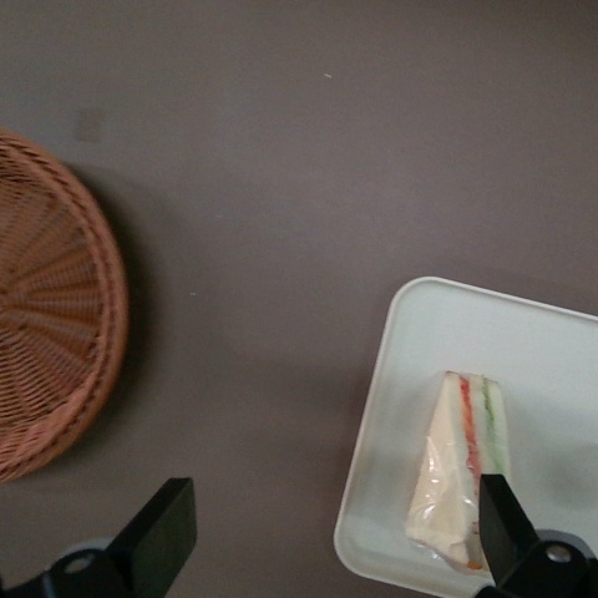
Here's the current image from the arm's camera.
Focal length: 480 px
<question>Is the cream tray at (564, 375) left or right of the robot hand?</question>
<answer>right</answer>
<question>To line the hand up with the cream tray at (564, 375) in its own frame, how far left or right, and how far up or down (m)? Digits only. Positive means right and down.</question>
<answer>[0.18, 0.05]</answer>
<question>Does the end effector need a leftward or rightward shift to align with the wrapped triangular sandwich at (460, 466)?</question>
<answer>right</answer>
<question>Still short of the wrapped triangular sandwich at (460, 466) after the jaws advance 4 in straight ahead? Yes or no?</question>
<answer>Yes.</answer>
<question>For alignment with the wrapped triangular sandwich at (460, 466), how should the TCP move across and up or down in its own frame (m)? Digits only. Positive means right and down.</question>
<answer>[0.08, 0.10]</answer>
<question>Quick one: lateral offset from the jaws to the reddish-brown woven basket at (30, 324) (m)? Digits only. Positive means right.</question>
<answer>-0.28</answer>
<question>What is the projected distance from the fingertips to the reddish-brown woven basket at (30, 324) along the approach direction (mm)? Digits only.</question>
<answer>258</answer>
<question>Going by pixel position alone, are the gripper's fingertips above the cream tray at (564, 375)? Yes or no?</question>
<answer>No.</answer>
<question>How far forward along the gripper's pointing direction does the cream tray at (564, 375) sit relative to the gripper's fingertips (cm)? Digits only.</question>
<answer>24</answer>
